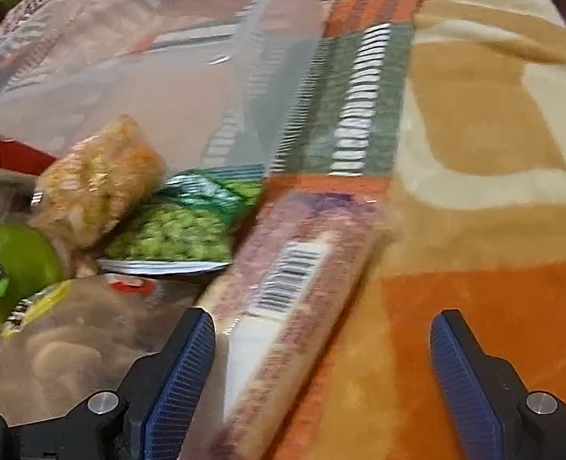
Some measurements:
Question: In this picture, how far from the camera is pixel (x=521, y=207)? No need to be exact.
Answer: Approximately 15 cm

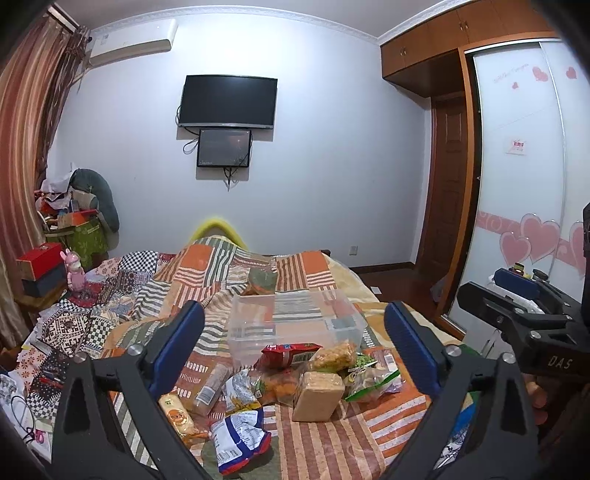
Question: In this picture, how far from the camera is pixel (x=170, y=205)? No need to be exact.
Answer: Approximately 156 cm

